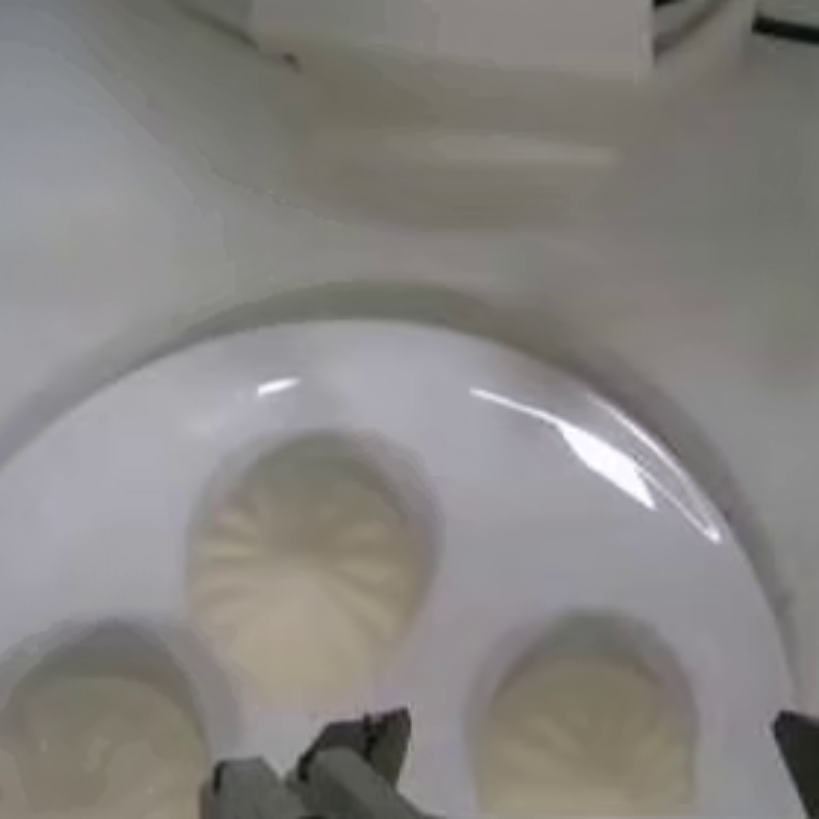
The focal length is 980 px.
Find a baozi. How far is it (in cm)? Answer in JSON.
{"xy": [588, 729], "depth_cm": 35.9}
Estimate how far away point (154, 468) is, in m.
0.333
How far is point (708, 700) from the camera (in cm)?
36.6
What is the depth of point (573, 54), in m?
0.197
